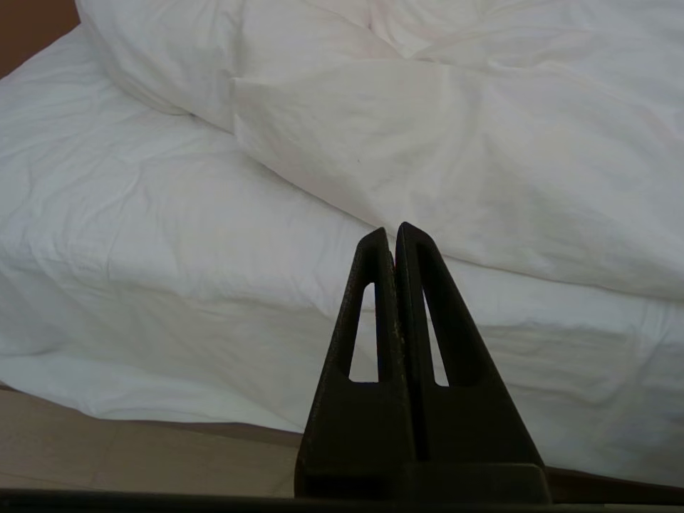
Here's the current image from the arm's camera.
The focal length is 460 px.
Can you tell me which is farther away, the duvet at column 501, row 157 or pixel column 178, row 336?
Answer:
I think pixel column 178, row 336.
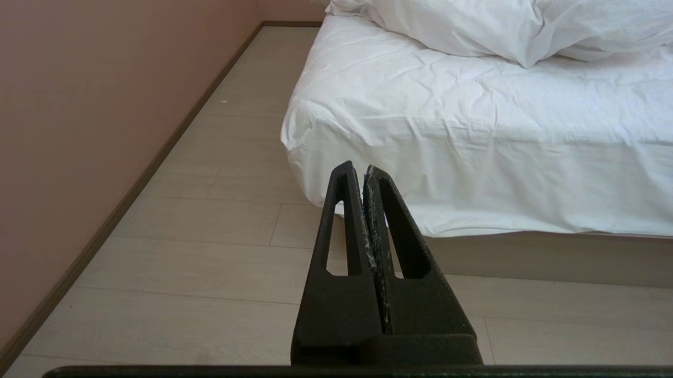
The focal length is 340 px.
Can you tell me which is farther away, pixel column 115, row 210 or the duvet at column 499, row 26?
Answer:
I think pixel column 115, row 210.
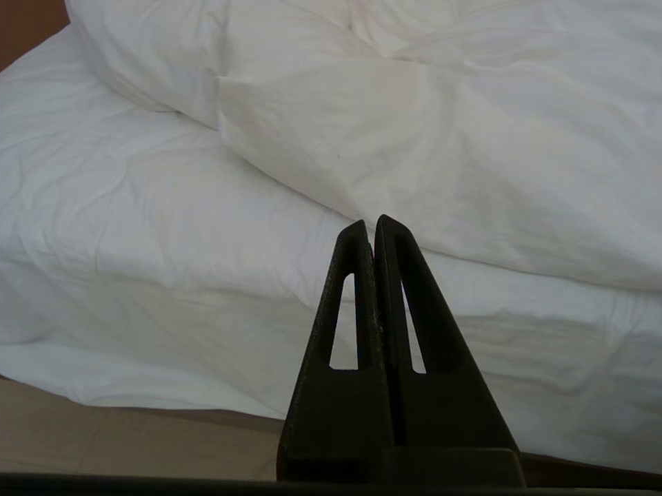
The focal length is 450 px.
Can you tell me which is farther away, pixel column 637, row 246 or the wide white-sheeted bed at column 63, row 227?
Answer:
I think the wide white-sheeted bed at column 63, row 227.
